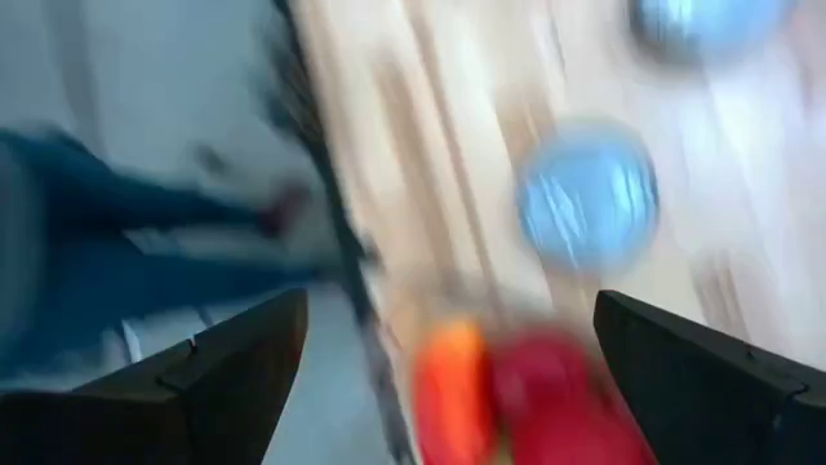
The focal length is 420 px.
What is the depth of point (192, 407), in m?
0.061
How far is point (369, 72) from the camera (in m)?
0.351
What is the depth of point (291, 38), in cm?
37.6
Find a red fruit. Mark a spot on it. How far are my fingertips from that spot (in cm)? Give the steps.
Where the fingertips would meet: at (454, 305), depth ≈ 10.9 cm
Red fruit: at (540, 361), depth ≈ 25.3 cm
Ahead = object depth - fingertip depth = 25.3 - 10.9 = 14.4 cm
Right of the fingertips ≈ 6.6 cm
Down from the fingertips ≈ 5.8 cm
Distance = sqrt(ahead^2 + right^2 + down^2) = sqrt(14.4^2 + 6.6^2 + 5.8^2) = 16.9 cm
